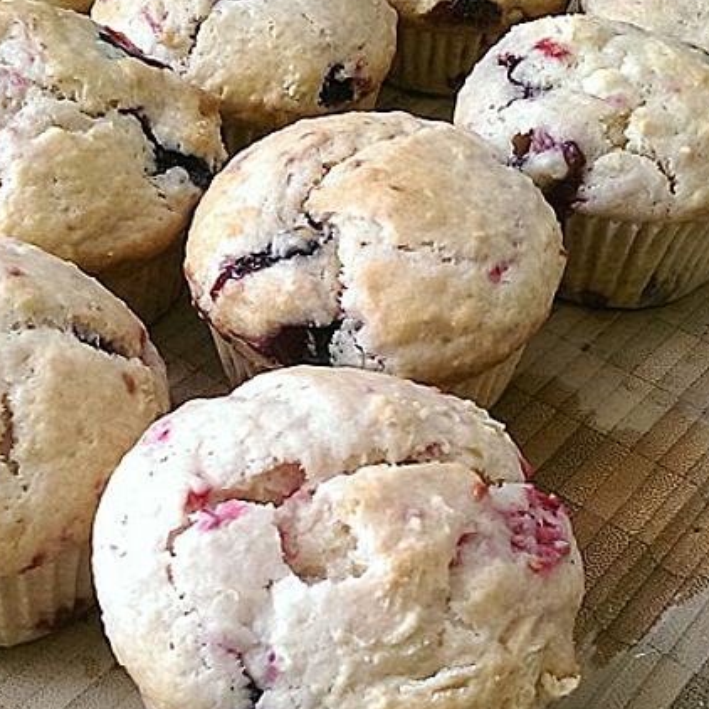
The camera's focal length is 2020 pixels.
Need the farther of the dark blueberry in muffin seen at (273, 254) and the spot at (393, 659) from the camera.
The dark blueberry in muffin seen at (273, 254)

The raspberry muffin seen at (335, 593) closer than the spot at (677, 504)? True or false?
True

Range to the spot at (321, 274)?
14.6 inches

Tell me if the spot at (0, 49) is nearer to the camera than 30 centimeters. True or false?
False

